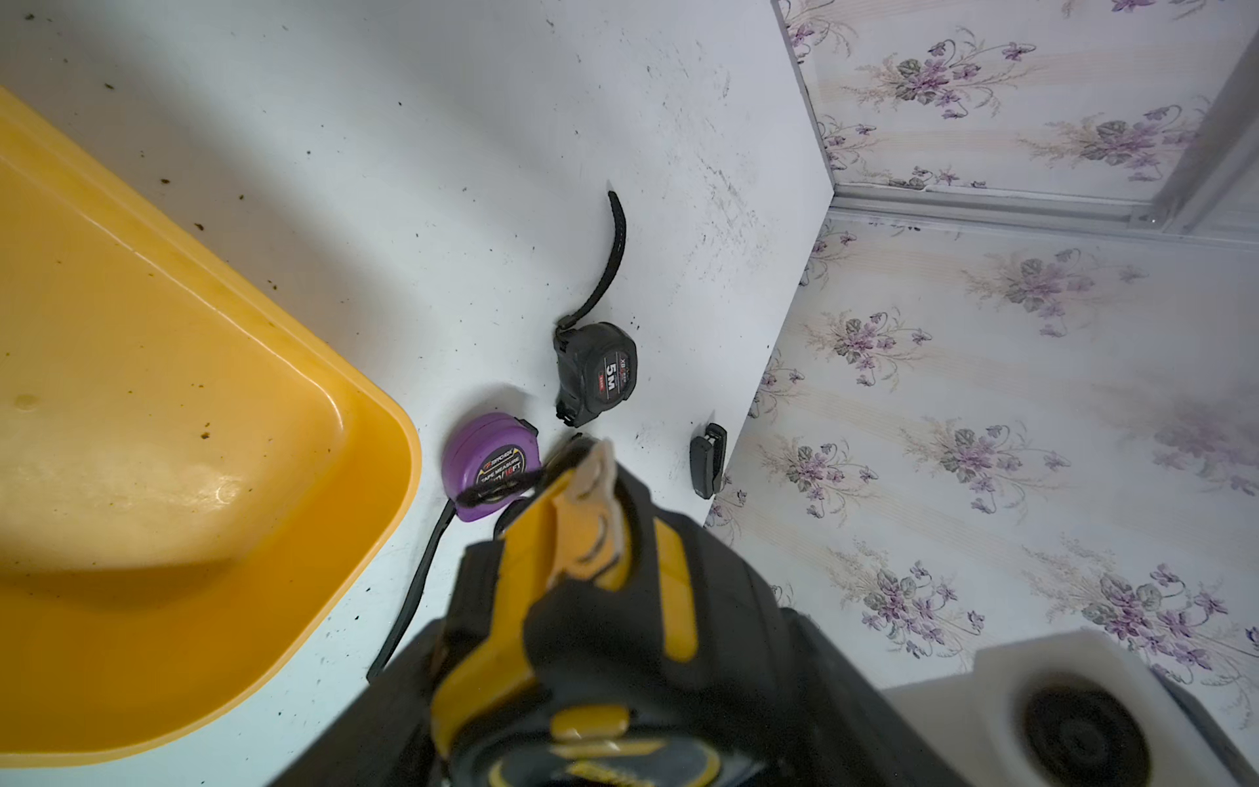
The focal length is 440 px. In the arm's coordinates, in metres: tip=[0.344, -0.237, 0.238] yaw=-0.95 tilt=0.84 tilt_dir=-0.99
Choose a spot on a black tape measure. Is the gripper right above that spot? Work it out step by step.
Black tape measure: pixel (600, 370)
Where the gripper would land: (346, 387)
Error right in the image ≈ 0.177 m
Error up in the image ≈ -0.065 m (as if seen from straight overhead; perspective puts the point's pixel above the landing spot)
Image right, in the arm's axes = (cos(yaw), sin(yaw)) = (cos(-0.95), sin(-0.95)) = (0.582, -0.813)
Image up, in the arm's axes = (-sin(yaw), cos(yaw)) = (0.813, 0.582)
Move = error right × image right + error up × image up = 0.177 × (0.582, -0.813) + (-0.065) × (0.813, 0.582) = (0.050, -0.182) m
Target = tip + move = (0.344, -0.237) + (0.050, -0.182) = (0.394, -0.419) m
Distance to move = √(0.050² + (-0.182)²) = 0.189 m
Lined up (within 0.02 m)? 0.189 ≥ 0.02, so no
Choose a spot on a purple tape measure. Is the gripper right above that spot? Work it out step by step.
Purple tape measure: pixel (486, 463)
Where the gripper would land: (346, 387)
Error right in the image ≈ 0.074 m
Error up in the image ≈ -0.097 m
Image right, in the arm's axes = (cos(yaw), sin(yaw)) = (cos(-0.95), sin(-0.95)) = (0.582, -0.813)
Image up, in the arm's axes = (-sin(yaw), cos(yaw)) = (0.813, 0.582)
Move = error right × image right + error up × image up = 0.074 × (0.582, -0.813) + (-0.097) × (0.813, 0.582) = (-0.036, -0.117) m
Target = tip + move = (0.344, -0.237) + (-0.036, -0.117) = (0.308, -0.354) m
Distance to move = √((-0.036)² + (-0.117)²) = 0.122 m
Lined up (within 0.02 m)? 0.122 ≥ 0.02, so no
